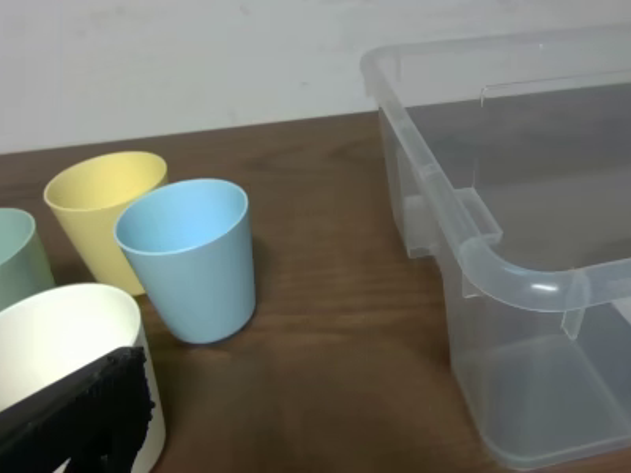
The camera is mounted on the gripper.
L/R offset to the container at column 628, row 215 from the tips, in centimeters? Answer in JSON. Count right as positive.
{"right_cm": 19.9}
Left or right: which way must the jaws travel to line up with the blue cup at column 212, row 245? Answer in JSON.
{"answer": "left"}
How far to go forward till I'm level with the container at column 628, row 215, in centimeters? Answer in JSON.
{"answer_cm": 29.1}
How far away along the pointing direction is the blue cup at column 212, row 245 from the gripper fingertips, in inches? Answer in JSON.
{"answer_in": 6.6}
